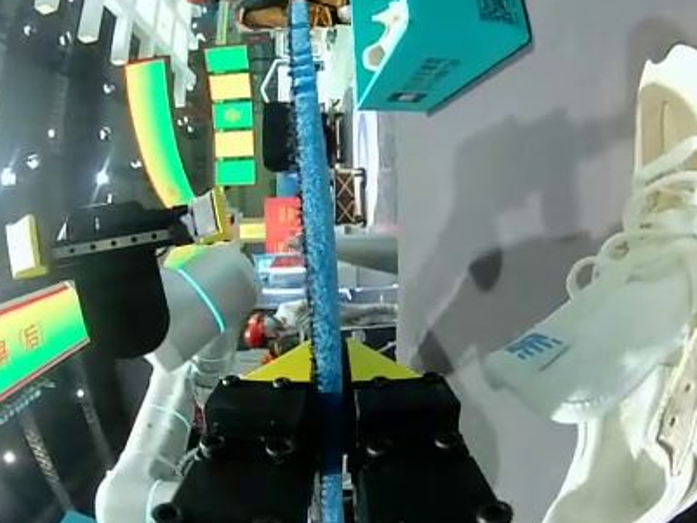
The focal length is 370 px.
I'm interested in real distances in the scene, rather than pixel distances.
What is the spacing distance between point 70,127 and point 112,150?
114.9 cm

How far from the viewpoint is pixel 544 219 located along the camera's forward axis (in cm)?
33.8

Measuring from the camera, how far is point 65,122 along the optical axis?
4461mm

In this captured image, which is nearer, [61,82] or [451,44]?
[451,44]

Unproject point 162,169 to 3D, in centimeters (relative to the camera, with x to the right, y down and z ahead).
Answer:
(-382.9, -180.7, 672.5)

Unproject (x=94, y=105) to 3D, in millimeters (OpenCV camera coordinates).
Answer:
(-4617, -2678, 5074)

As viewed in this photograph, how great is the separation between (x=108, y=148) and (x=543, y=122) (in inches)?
289.12

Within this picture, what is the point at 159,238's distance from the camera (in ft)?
0.760

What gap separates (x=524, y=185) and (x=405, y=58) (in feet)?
0.645

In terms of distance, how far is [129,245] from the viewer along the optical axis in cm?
21.6

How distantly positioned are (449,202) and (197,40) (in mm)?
8543

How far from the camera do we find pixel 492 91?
0.404m

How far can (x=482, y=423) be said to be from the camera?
483 millimetres

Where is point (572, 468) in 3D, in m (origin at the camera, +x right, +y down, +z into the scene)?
(0.141, 0.137, 0.174)

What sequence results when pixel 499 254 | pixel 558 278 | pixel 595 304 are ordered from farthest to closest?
pixel 499 254 > pixel 558 278 > pixel 595 304

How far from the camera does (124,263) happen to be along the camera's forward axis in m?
0.215

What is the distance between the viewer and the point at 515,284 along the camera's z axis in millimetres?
407

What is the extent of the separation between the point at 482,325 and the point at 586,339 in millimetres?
410

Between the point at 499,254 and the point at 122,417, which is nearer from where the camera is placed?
the point at 499,254

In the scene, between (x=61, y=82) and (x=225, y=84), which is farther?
(x=225, y=84)

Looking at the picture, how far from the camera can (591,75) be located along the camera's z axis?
0.229 metres

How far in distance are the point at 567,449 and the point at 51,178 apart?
21.471ft

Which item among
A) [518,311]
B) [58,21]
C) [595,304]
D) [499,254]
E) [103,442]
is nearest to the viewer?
[595,304]
